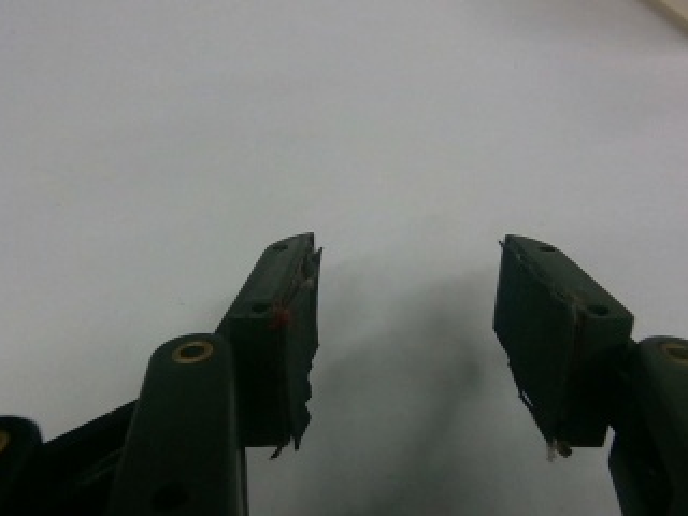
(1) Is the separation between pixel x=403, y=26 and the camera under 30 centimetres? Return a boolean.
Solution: true
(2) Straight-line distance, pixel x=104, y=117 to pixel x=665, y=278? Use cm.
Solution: 19.8 centimetres
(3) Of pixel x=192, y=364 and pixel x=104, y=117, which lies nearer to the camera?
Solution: pixel x=192, y=364
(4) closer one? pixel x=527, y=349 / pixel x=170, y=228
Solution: pixel x=527, y=349
